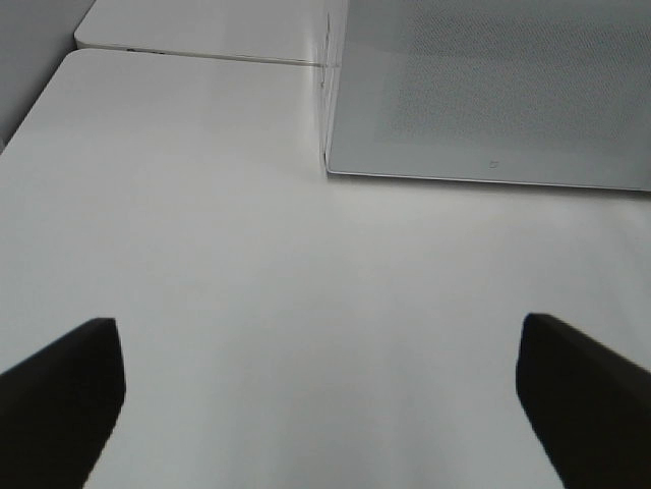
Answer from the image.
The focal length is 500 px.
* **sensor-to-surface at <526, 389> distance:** 12 cm.
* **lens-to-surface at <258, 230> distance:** 48 cm.
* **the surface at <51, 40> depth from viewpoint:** 63 cm.
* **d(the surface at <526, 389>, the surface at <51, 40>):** 69 cm.
